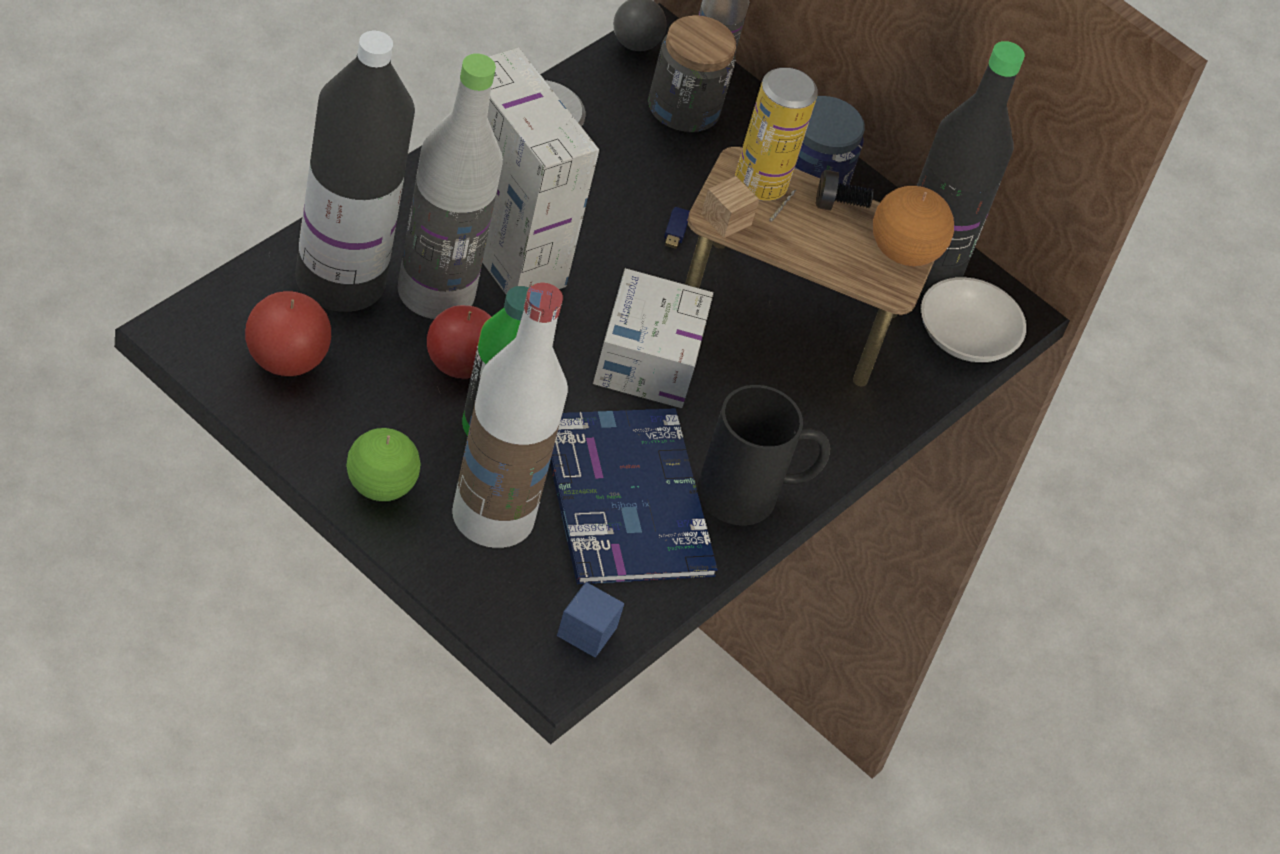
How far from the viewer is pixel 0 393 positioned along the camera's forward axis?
12.009 feet

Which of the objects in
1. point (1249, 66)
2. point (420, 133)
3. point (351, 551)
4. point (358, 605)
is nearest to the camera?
point (351, 551)

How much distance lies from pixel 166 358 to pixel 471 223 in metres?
0.31

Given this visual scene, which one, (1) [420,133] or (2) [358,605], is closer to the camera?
(2) [358,605]

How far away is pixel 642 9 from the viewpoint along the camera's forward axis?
9.730 feet

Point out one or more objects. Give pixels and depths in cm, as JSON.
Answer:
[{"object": "bowl", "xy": [973, 319], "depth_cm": 283.9}, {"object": "box", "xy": [653, 338], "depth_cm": 266.2}]

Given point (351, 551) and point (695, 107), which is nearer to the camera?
point (351, 551)

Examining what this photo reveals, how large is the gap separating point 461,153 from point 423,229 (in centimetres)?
10.5

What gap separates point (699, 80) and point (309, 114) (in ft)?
4.35

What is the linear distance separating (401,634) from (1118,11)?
4.396 ft

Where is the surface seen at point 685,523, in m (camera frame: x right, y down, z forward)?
(0.042, 0.089, 2.597)

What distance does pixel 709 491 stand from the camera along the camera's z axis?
8.555 ft

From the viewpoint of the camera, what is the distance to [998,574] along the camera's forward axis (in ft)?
12.38

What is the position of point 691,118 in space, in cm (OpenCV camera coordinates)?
(5.3, -32.0, 291.9)

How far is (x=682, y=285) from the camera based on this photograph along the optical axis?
106.80 inches

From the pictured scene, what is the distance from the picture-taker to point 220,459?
365.8cm

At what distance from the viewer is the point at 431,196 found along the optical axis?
259.5 centimetres

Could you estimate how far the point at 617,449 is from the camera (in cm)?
263.8
